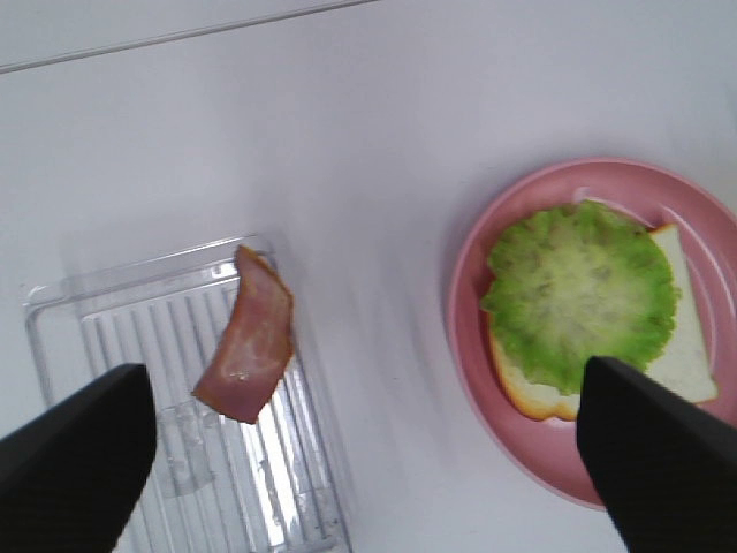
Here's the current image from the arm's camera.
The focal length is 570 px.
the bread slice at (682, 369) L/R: right
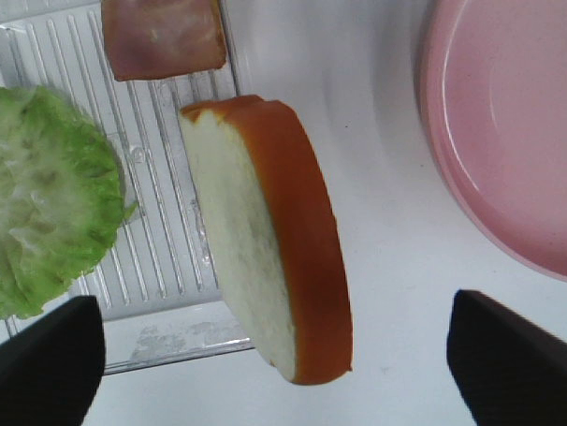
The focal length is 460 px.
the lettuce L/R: left
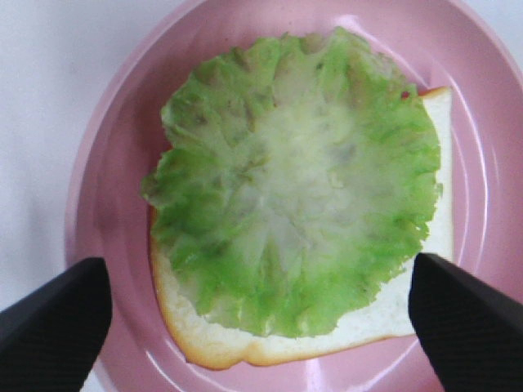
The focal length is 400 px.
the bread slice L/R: left
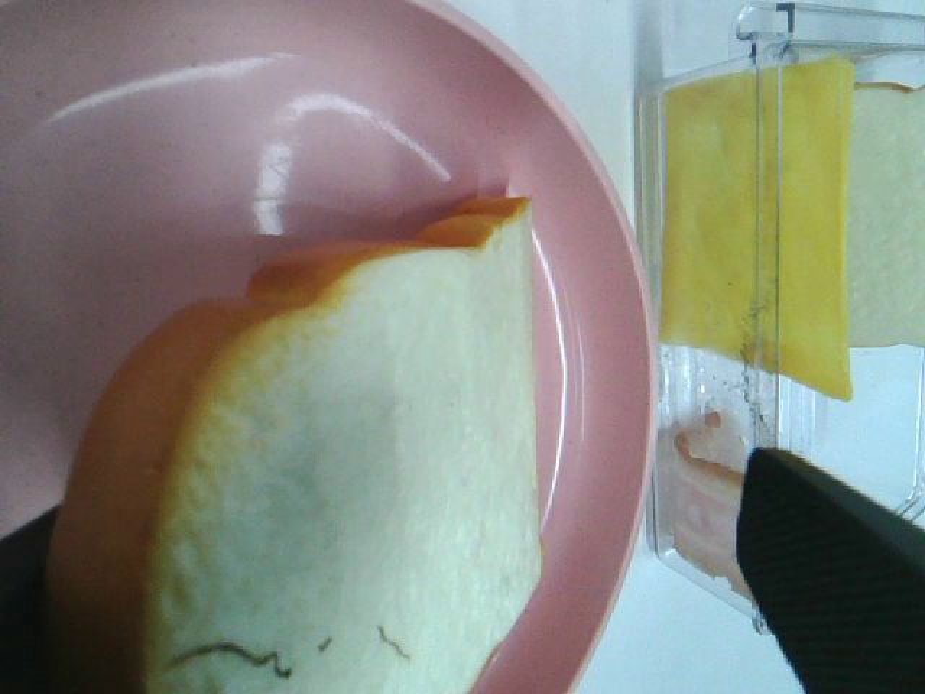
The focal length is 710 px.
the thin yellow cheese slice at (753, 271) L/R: right
